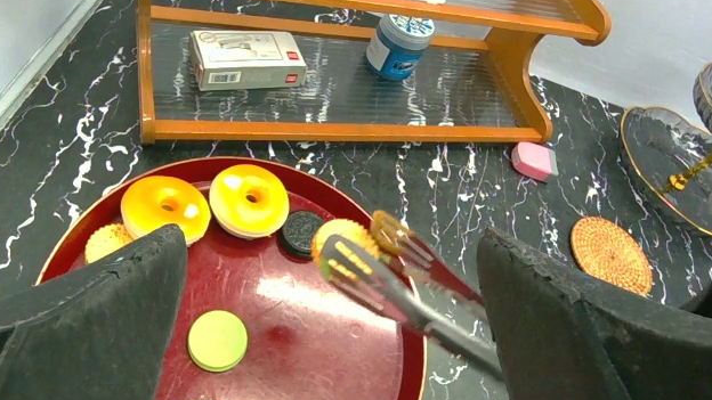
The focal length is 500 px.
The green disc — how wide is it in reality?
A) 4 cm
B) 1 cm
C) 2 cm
A
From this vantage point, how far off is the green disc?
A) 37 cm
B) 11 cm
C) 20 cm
A
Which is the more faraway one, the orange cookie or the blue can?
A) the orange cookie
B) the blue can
B
